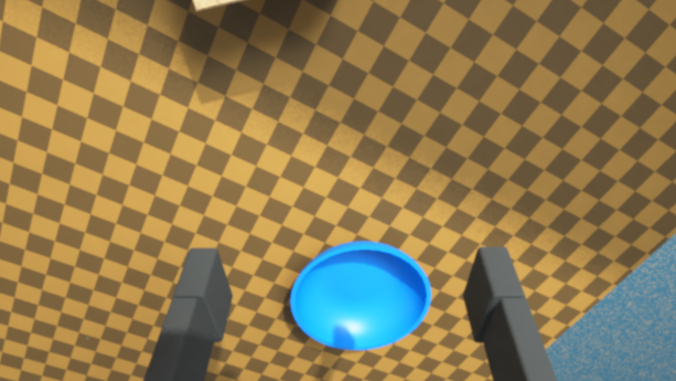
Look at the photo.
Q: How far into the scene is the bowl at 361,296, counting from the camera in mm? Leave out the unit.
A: 305
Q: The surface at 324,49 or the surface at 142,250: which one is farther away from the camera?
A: surface at 142,250
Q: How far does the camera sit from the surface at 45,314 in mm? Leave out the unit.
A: 307
